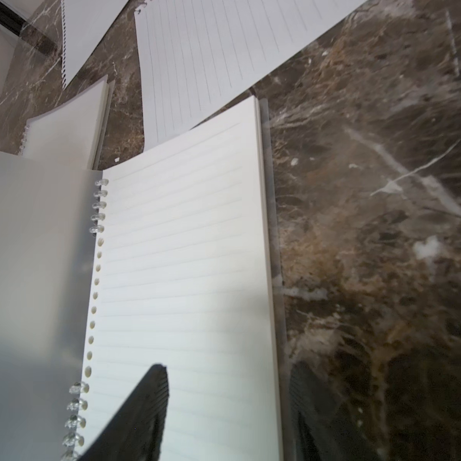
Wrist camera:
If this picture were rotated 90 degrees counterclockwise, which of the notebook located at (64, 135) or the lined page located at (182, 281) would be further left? the notebook
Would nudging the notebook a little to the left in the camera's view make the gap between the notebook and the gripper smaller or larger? larger
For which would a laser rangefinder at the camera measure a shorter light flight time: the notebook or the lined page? the lined page
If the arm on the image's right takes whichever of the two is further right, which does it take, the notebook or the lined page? the lined page
